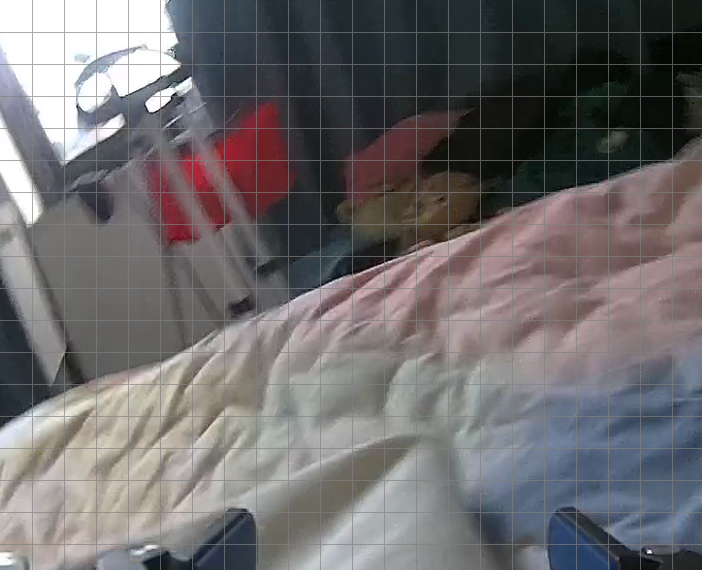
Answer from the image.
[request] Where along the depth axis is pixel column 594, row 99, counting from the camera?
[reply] Approx. 1.21 m
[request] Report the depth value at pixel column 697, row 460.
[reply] Approx. 0.29 m
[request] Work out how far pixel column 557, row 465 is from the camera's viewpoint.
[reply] Approx. 0.33 m
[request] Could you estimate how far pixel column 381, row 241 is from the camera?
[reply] Approx. 1.36 m
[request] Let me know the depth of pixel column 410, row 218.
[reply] Approx. 1.29 m
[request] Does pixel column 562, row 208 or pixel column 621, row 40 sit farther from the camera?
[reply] Pixel column 621, row 40
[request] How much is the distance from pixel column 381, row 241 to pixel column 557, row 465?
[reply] Approx. 1.05 m
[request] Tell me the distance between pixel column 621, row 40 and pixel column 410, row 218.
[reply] Approx. 0.75 m
